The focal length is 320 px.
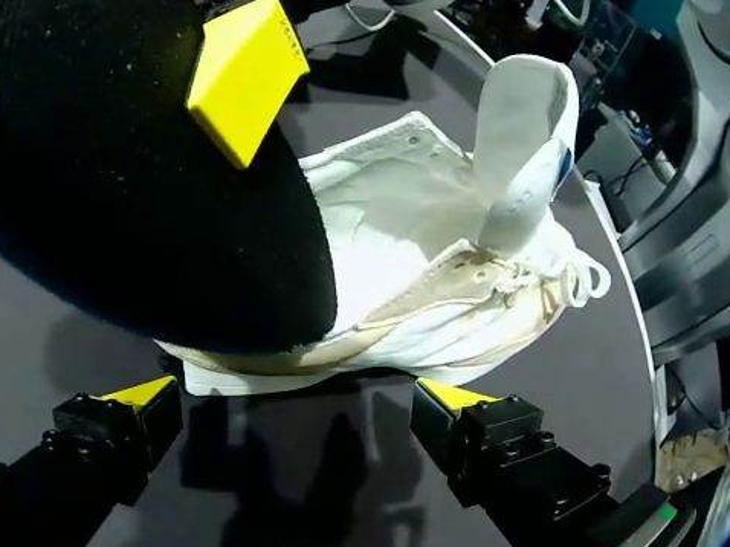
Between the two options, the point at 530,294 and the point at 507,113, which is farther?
the point at 530,294

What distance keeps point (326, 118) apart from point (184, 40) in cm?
25.8

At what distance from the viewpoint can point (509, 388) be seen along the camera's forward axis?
209 millimetres

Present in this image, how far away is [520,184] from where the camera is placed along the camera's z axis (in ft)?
0.25

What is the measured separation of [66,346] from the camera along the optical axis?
13.8 centimetres

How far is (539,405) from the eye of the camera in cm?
20.9

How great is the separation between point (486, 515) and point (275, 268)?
0.716 ft

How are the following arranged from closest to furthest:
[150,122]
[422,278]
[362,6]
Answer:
[150,122] → [422,278] → [362,6]

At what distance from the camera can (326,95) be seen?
304mm

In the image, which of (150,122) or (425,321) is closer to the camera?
(150,122)

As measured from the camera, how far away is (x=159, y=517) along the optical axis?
0.380ft

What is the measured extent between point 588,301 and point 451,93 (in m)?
0.30

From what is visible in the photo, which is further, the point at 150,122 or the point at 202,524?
the point at 202,524

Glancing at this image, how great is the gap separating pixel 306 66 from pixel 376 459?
19.1 centimetres

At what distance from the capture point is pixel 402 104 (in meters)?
0.33

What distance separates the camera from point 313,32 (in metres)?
0.38

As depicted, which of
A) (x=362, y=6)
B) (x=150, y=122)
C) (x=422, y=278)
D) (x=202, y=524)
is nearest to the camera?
(x=150, y=122)

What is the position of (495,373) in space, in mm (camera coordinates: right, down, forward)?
(96, 71, 212)

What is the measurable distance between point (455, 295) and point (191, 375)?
132 millimetres

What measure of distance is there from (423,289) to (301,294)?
41 millimetres

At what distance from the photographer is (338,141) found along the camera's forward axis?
27.2cm

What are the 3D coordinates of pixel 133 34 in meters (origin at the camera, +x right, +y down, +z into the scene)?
(-0.036, -0.040, 0.032)

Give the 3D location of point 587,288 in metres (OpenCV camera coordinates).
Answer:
(0.129, 0.009, 0.153)
